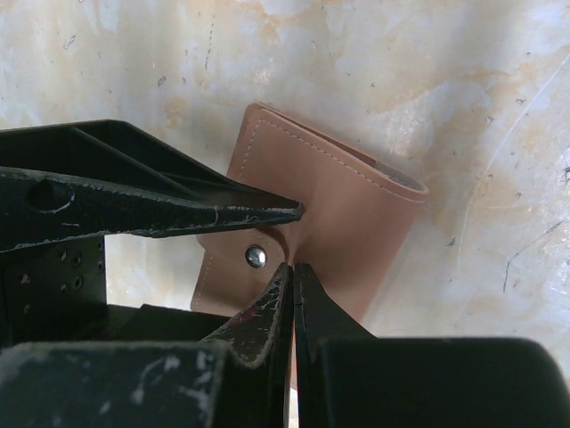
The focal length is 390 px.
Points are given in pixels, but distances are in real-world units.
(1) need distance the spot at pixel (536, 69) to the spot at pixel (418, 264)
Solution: I'd say 7.6 centimetres.
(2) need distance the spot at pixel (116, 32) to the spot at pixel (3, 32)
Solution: I'd say 8.9 centimetres.
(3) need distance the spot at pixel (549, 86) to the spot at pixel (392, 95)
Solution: I'd say 4.8 centimetres.
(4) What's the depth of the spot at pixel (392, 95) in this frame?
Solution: Its depth is about 13.4 centimetres.
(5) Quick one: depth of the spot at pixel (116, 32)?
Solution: That's 18.5 centimetres.
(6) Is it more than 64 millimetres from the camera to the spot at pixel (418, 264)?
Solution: Yes
